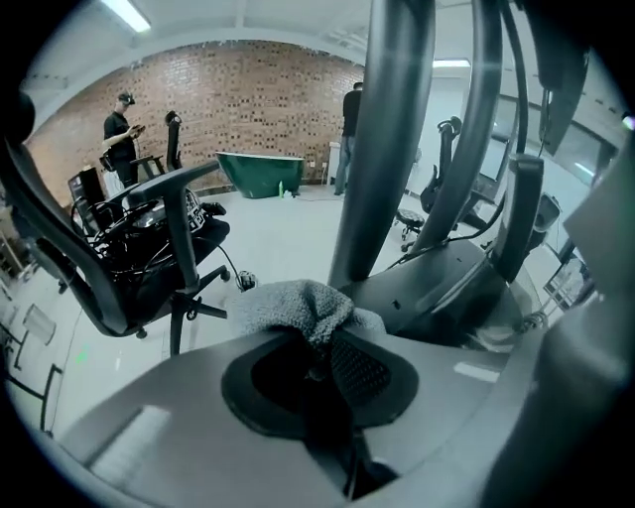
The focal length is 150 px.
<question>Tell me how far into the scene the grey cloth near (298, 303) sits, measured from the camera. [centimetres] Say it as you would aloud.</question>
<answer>Ten centimetres.</answer>
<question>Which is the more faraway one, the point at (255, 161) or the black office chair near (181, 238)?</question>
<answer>The point at (255, 161).</answer>
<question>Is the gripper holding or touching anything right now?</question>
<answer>Its dark fingertips appear to be pinching a fuzzy grey cloth.</answer>
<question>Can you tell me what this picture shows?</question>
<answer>A wide fisheye view of a bright room with a brick wall, a green tub, office chairs and two people standing in the background, with a gripper and a grey cloth in the foreground.</answer>
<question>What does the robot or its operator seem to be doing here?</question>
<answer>It seems to be picking up or moving a piece of cloth, though the exact goal isn't clear.</answer>
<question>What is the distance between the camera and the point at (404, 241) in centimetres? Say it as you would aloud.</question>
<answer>One hundred forty-eight centimetres.</answer>
